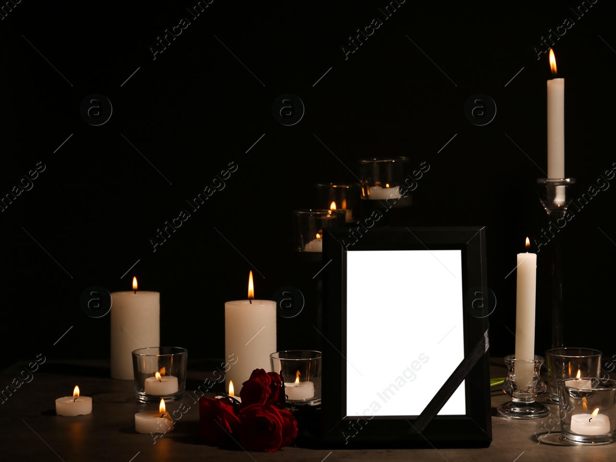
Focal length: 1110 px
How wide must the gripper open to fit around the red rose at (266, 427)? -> Something like 57 millimeters.
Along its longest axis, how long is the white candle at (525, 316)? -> Somewhere around 164 millimeters.
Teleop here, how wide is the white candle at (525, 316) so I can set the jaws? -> Probably around 22 millimeters.
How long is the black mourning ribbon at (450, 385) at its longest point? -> About 131 millimeters.
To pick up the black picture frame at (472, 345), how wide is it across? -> Probably around 169 millimeters.
